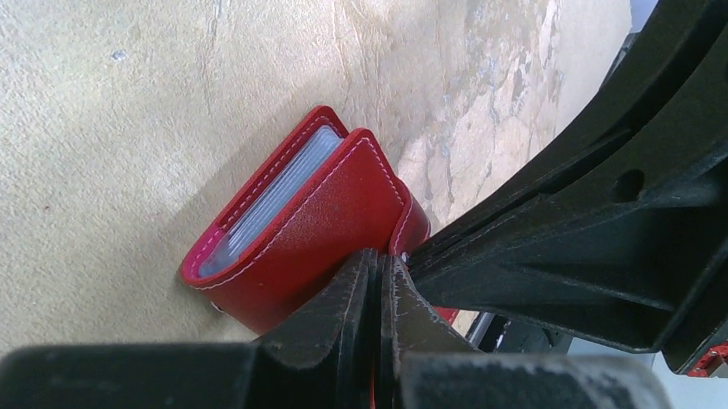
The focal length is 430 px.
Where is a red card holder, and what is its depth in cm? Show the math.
Position in the image: (351, 212)
Edge pixels: (233, 316), (385, 158)
Apparent size = sqrt((385 - 233)^2 + (316 - 158)^2) = 219 px
Actual size ≈ 6.9 cm
Distance = focal length * actual size / apparent size = 430 * 6.9 / 219 = 13.5 cm
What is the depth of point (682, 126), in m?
0.092
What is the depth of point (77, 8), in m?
0.105
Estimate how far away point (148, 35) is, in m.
0.117
